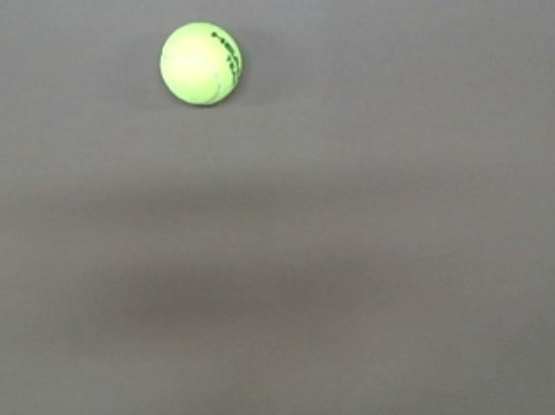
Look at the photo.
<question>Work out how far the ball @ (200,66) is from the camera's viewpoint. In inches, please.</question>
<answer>Roughly 20.7 inches from the viewpoint.</answer>
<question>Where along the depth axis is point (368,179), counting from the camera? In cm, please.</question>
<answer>Somewhere near 61.3 centimetres.</answer>
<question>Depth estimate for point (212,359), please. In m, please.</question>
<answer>It's 0.652 metres away.</answer>
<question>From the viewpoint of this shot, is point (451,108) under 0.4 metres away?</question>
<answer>No.</answer>
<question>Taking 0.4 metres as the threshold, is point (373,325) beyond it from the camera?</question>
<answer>Yes.</answer>
